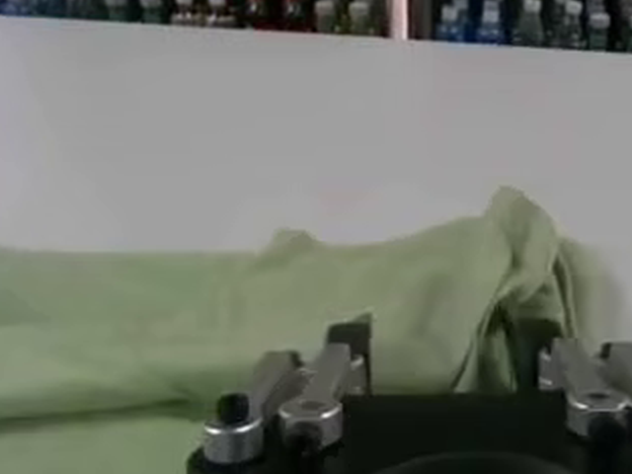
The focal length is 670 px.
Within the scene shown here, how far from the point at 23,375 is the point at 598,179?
286 mm

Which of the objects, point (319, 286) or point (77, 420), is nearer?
point (77, 420)

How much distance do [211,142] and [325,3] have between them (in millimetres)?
1030

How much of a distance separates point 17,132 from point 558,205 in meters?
0.319

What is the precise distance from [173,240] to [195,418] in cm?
9.6

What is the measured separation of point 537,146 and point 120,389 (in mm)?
263

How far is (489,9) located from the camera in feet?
4.254

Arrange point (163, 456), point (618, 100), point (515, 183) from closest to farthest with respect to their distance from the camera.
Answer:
point (163, 456) < point (515, 183) < point (618, 100)

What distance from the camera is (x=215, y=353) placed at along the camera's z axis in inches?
11.06

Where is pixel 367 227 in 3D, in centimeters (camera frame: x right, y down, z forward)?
(2.6, -0.4, 33.4)

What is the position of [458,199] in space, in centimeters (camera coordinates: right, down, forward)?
(7.6, -2.0, 34.9)

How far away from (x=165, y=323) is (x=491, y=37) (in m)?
1.146

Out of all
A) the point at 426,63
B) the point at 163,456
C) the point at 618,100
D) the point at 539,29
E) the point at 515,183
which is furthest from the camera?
the point at 539,29

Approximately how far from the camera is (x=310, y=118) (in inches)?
17.12

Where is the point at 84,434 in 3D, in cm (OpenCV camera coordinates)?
(-7.7, 6.7, 25.0)

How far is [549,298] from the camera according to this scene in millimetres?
256

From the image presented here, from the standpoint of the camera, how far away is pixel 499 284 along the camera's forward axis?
0.256m

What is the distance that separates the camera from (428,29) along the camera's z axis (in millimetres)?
1299

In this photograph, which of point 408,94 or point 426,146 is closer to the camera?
point 426,146

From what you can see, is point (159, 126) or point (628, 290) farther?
point (159, 126)

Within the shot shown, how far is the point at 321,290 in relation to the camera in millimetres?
296

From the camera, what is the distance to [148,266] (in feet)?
1.040

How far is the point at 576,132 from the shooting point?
1.314 feet
